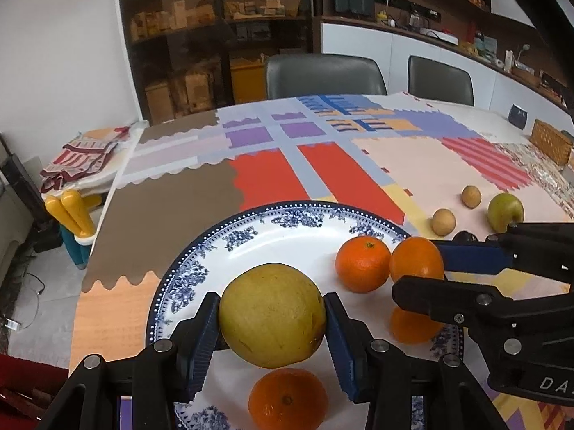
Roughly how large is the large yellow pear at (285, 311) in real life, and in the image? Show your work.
Physical size ≈ 4.5 cm
Edge pixels: (220, 330), (322, 301)
Size in pixels = √((322 − 220)² + (330 − 301)²) = 106 px
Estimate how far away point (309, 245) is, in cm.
20.3
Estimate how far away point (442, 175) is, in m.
0.28
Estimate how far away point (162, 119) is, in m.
1.07
